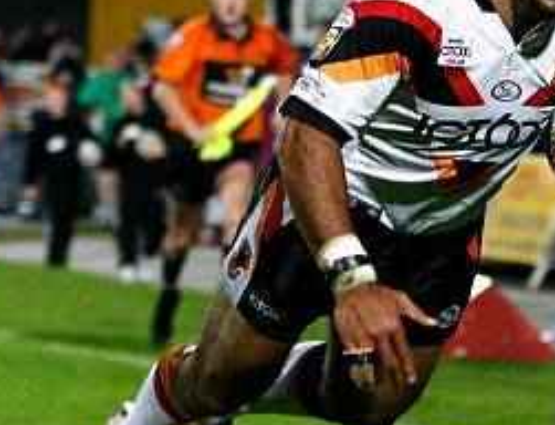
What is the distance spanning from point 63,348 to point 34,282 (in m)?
6.17

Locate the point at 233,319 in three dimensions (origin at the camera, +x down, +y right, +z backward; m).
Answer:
(0.32, -0.13, -8.37)

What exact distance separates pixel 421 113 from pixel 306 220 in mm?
568

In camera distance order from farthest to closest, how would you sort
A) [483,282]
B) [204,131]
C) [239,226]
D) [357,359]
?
[204,131], [483,282], [239,226], [357,359]

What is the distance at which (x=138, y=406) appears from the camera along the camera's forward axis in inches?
354

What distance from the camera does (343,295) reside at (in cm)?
708

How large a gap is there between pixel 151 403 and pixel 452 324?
112 centimetres

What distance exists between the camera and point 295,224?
8075mm

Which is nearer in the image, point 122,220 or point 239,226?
point 239,226

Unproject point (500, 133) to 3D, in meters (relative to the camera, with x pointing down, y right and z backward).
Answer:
(-0.22, 0.63, -7.78)

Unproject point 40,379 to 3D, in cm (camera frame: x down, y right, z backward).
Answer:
(99, -141, -1663)

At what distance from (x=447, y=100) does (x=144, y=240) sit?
20.7 meters

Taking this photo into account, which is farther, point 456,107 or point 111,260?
point 111,260

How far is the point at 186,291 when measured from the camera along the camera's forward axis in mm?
24575

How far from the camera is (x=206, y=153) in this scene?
57.6 feet

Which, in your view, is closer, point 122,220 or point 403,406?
point 403,406

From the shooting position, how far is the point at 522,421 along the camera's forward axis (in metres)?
15.0

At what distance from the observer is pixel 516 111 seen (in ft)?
25.3

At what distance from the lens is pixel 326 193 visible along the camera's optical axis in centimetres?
732

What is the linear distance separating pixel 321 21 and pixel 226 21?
58.0 feet

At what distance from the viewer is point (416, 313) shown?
7.06 meters

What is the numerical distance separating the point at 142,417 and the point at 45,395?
23.0ft

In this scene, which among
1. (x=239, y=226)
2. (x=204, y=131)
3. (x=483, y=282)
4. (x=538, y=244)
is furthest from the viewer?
(x=538, y=244)
